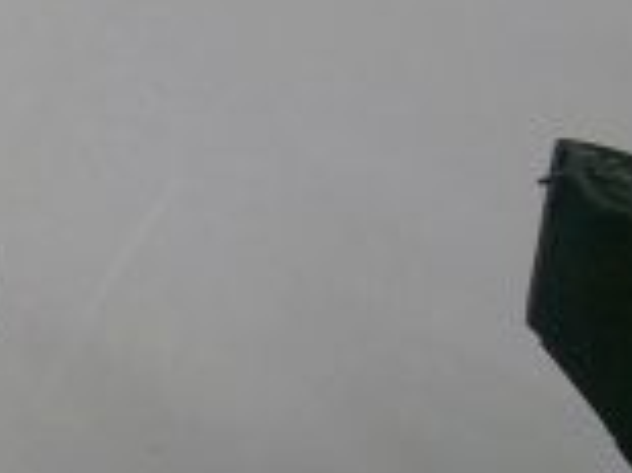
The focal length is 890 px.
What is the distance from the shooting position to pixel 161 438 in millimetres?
176

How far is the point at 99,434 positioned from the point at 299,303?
0.171 feet

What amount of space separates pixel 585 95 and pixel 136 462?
0.514 feet

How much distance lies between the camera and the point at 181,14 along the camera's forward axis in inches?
10.87

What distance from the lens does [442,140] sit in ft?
0.781

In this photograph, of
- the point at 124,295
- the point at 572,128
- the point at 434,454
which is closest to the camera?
the point at 434,454

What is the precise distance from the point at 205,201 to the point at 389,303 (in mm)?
53

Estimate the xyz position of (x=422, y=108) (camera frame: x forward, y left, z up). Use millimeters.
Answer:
(246, -28, 35)

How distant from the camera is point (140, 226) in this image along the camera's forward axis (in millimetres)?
213

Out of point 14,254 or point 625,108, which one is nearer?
point 14,254

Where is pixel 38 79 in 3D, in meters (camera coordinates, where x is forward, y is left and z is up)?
(0.252, 0.082, 0.046)

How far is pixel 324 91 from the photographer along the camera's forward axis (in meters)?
0.251

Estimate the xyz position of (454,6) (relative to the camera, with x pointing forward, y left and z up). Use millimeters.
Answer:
(281, -42, 72)

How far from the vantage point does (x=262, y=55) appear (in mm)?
262

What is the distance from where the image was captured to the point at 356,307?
0.655ft

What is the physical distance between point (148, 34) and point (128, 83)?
0.083 ft

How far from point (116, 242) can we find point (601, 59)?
5.83 inches

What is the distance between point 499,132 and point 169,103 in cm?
8.9

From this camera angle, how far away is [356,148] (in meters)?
0.235

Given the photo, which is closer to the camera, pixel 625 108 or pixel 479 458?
pixel 479 458

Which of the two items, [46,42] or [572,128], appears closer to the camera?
[572,128]

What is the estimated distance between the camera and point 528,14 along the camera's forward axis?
0.279 m

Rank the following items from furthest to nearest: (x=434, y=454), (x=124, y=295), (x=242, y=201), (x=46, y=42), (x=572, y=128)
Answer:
(x=46, y=42), (x=572, y=128), (x=242, y=201), (x=124, y=295), (x=434, y=454)
